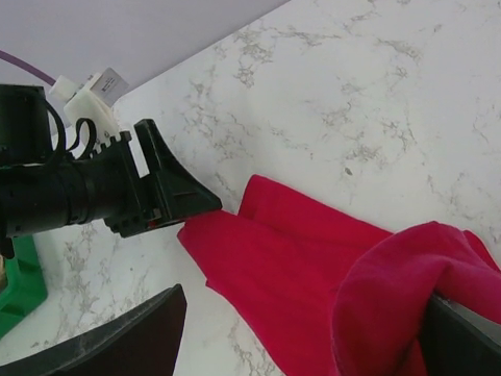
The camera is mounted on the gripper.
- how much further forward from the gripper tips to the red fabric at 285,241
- approximately 21.4 centimetres
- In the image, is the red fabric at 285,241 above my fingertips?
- yes
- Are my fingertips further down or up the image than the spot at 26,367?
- up
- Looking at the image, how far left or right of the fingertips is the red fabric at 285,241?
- 1.6 centimetres to the left
